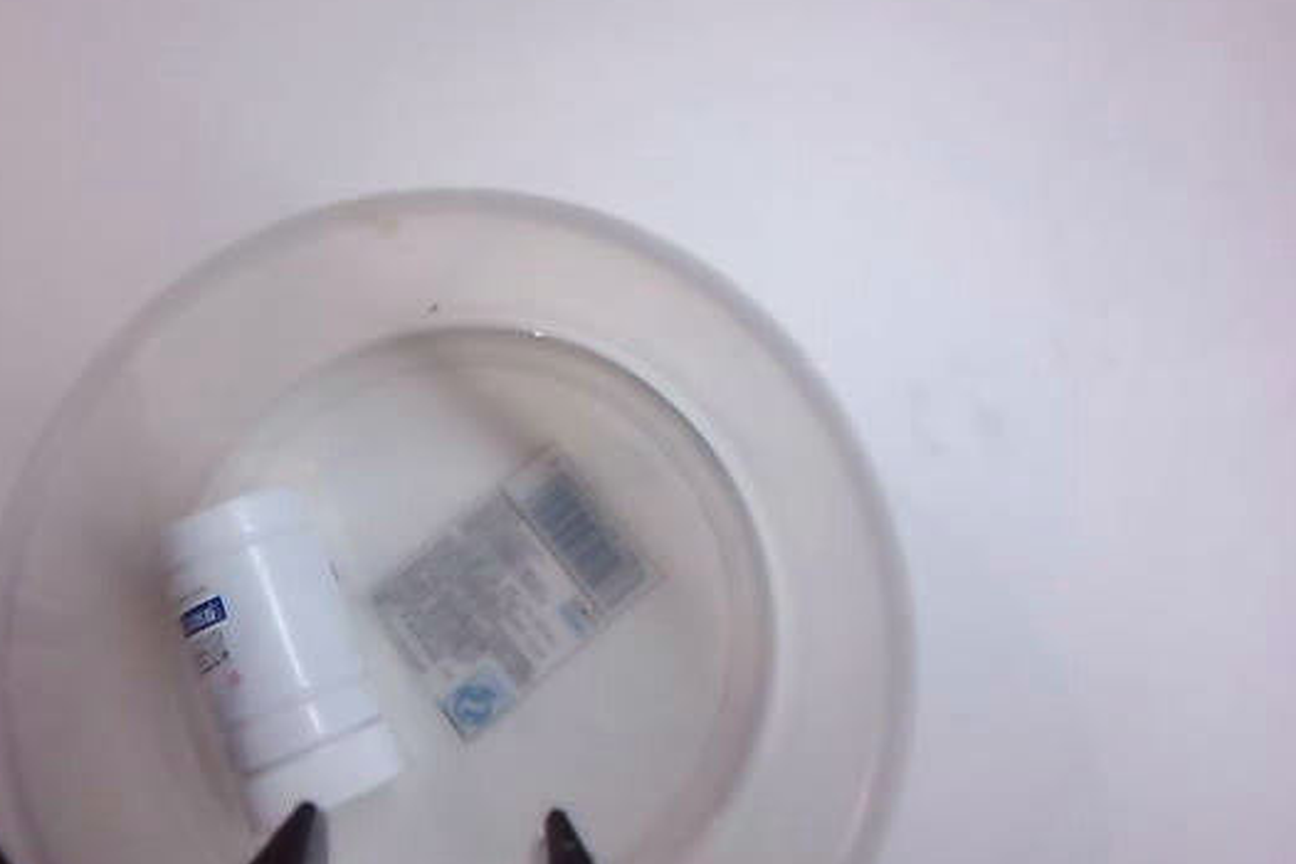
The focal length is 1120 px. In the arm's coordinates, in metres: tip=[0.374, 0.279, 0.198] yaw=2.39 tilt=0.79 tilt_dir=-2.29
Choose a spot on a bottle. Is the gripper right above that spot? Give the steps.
Bottle: at (255, 593)
Spot straight below the gripper: (518, 709)
Gap right in the image ≈ -0.052 m
Gap up in the image ≈ 0.024 m
Image right, in the arm's axes = (cos(yaw), sin(yaw)) = (cos(2.39), sin(2.39)) = (-0.731, 0.683)
Image up, in the arm's axes = (-sin(yaw), cos(yaw)) = (-0.683, -0.731)
Move = gap right × image right + gap up × image up = -0.052 × (-0.731, 0.683) + 0.024 × (-0.683, -0.731) = (0.022, -0.053) m
Target = tip + move = (0.374, 0.279) + (0.022, -0.053) = (0.396, 0.226) m
Length of the move = √(0.022² + (-0.053)²) = 0.057 m
Lined up (within 0.02 m)? 0.057 ≥ 0.02, so no
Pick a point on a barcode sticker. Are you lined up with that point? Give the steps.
Barcode sticker: at (502, 598)
Spot straight below the gripper: (518, 709)
Gap right in the image ≈ -0.004 m
Gap up in the image ≈ 0.025 m
Image right, in the arm's axes = (cos(yaw), sin(yaw)) = (cos(2.39), sin(2.39)) = (-0.731, 0.683)
Image up, in the arm's axes = (-sin(yaw), cos(yaw)) = (-0.683, -0.731)
Move = gap right × image right + gap up × image up = -0.004 × (-0.731, 0.683) + 0.025 × (-0.683, -0.731) = (-0.014, -0.021) m
Target = tip + move = (0.374, 0.279) + (-0.014, -0.021) = (0.360, 0.258) m
Length of the move = √((-0.014)² + (-0.021)²) = 0.025 m
Lined up (within 0.02 m)? 0.025 ≥ 0.02, so no
